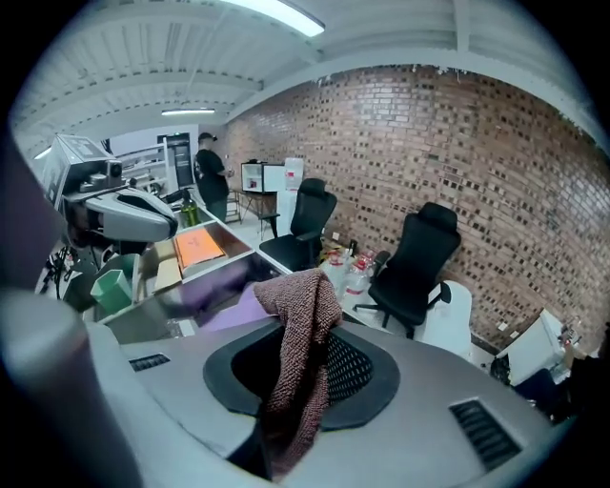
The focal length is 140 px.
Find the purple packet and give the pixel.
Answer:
[235,311]

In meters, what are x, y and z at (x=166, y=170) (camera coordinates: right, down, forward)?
(-4.847, -2.790, 4.080)

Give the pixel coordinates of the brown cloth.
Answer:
[301,329]

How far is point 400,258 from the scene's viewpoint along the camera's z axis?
1.504 meters

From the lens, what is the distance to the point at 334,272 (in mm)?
1631

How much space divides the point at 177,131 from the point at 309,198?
22.068 ft

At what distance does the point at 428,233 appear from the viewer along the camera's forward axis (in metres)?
1.222

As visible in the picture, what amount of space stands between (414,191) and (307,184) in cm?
134.5

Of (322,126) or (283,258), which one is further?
(322,126)

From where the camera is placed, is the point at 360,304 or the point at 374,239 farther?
the point at 374,239

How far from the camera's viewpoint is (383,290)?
1.332m

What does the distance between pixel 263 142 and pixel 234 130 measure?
2108mm

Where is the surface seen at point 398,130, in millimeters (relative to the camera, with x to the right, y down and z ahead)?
(1283, -1384, 1267)

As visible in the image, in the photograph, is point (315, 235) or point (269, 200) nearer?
point (315, 235)

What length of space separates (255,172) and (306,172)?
1104 mm

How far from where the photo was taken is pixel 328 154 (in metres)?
2.141

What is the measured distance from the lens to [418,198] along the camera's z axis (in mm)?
1391

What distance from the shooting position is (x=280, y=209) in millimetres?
2806

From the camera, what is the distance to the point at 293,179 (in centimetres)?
253.3
